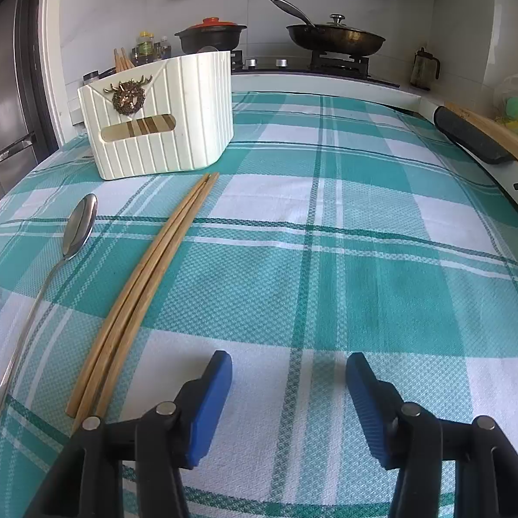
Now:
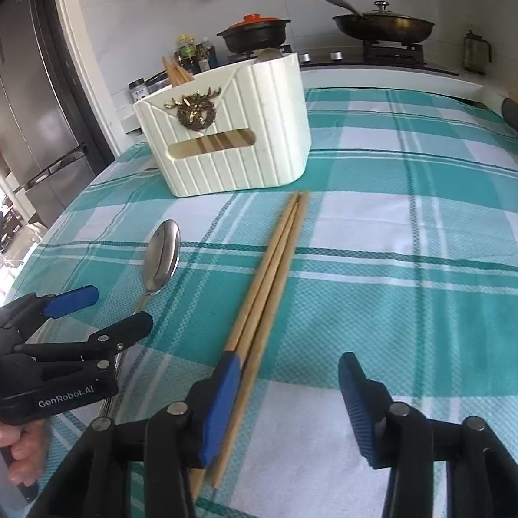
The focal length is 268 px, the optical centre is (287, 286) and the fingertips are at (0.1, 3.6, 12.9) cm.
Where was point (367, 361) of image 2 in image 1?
[245, 312]
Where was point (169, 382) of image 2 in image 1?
[68, 333]
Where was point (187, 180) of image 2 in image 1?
[113, 163]
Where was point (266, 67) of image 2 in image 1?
[194, 59]
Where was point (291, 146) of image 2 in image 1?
[207, 132]
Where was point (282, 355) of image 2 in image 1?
[166, 307]
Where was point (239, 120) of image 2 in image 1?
[163, 107]
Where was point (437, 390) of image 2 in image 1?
[320, 343]
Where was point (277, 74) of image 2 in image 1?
[202, 66]
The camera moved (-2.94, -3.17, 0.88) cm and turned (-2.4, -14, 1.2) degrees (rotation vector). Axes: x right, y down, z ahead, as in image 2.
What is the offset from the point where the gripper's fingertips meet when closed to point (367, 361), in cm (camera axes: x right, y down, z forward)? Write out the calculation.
Same point in image 1: (245, 312)
Lens distortion: too large to triangulate
Depth by eye ≈ 13.3 cm
Right of the camera ≈ 4.2 cm
Down from the camera ≈ 4.0 cm
From the fingertips = (right, down, depth) - fingertips = (4.2, 4.0, 13.3) - (0.1, 3.6, 12.9) = (4.1, 0.4, 0.4) cm
Between the fingers? maybe
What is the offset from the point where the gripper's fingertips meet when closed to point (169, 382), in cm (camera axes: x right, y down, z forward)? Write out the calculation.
Same point in image 1: (68, 333)
Lens distortion: large, but it mostly cancels out here
Without the rotation = (68, 333) rotated by (2.4, 14, -1.2) degrees = (162, 319)
Shift in y = 319 - 382 = -63 px
Pixels from centre = 319 - 286 = 33 px
Depth = (focal length * move down - pixels from centre * move ahead) / shift = (268 * (-3.17) - 33 * 0.88) / (-63) = (-849.56 - 29.04) / (-63) = -878.6 / (-63) = 13.9 cm
Right of the camera ≈ -7.0 cm
Down from the camera ≈ 5.7 cm
From the fingertips = (right, down, depth) - fingertips = (-7.0, 5.7, 13.9) - (0.1, 3.6, 12.9) = (-7.1, 2.1, 1.0) cm
Between the fingers? no
